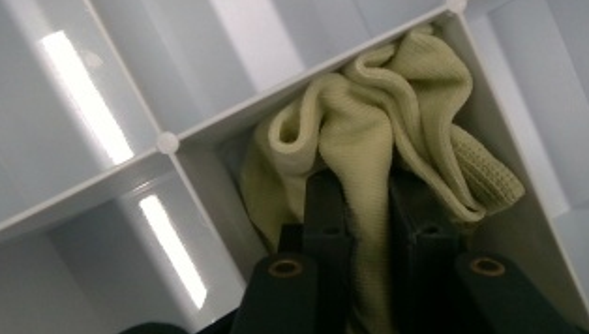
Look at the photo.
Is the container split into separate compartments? Yes, the container is split into separate compartments.
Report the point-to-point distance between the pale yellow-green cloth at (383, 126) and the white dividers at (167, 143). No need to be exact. About 4 centimetres
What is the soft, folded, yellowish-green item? A knitted cloth or garment
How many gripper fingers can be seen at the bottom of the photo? There are two gripper fingers.
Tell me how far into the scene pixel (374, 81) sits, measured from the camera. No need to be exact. About 7 centimetres
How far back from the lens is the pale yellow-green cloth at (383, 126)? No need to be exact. About 7 centimetres
